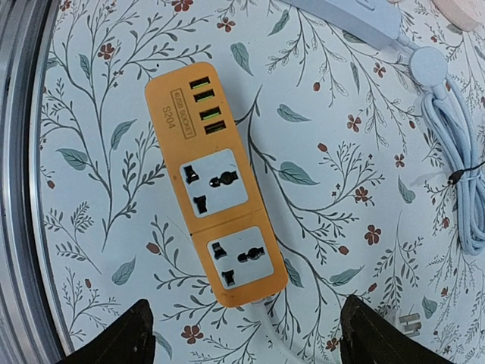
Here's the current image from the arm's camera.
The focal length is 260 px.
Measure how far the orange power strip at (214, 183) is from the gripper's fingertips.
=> 8 cm
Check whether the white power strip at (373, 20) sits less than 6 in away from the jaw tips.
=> no
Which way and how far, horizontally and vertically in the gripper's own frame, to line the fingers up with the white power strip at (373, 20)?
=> right 11 cm, then up 14 cm
